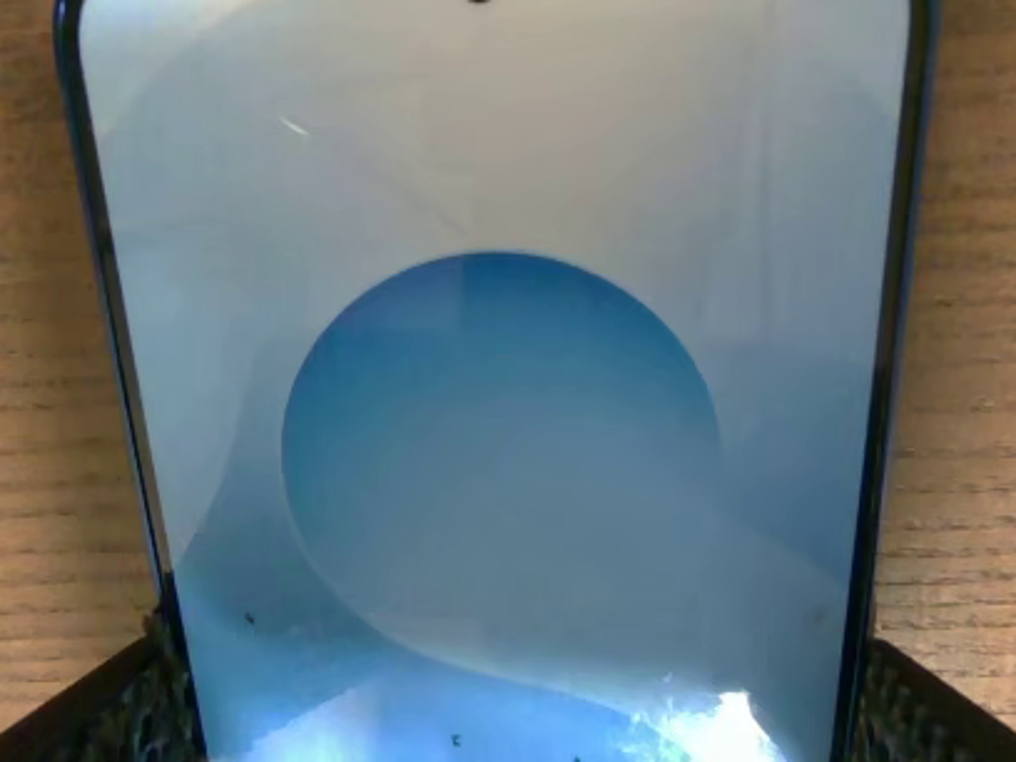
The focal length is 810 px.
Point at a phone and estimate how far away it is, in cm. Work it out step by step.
Location: (501, 190)
Opposite edges: (125, 403), (890, 403)
Apparent size = 890 - 125 = 765 px
Real size ~ 7.5 cm
Depth = focal length * real size / apparent size = 810 * 7.5 / 765 = 7.9 cm
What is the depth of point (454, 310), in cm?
7.6
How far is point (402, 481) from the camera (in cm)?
8.1
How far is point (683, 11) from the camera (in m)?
0.068
